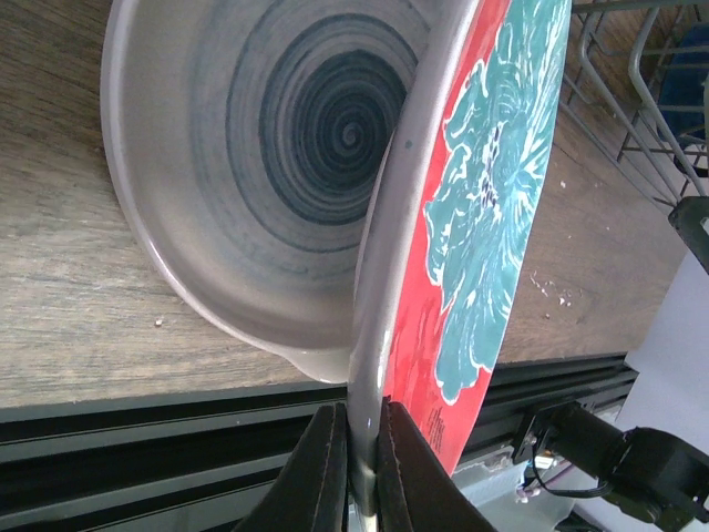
From the look of it, the point at 686,236 is 23.1cm from the camera.
From the look of it, the point at 174,210 is 15.0cm from the camera.
From the look of it, the point at 227,274 is 16.8cm from the camera.
From the look of it, the point at 633,34 is 32.1cm from the camera.
From the look of it, the point at 151,50 is 12.8cm from the camera.
From the look of it, the point at 332,149 is 17.8cm from the camera.
In the real scene, the point at 174,210 and the point at 332,149 are separated by 6.7cm, point to point.
Seen from the camera, the point at 324,194 lies at a depth of 18.4cm.
